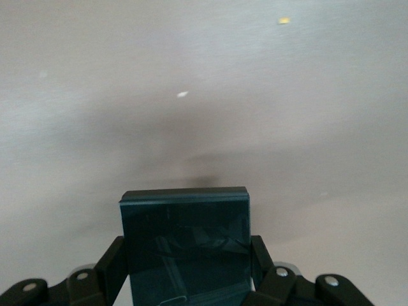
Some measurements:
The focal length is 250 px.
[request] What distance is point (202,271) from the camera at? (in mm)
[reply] ~144 millimeters
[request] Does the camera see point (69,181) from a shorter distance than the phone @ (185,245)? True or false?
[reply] false
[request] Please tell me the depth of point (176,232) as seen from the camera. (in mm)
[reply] ~139 millimeters
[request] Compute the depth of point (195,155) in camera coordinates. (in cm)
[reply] ~18.9 centimeters
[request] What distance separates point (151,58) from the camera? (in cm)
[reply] ~16.8 centimeters
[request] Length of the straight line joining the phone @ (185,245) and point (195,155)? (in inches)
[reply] ~2.8 inches
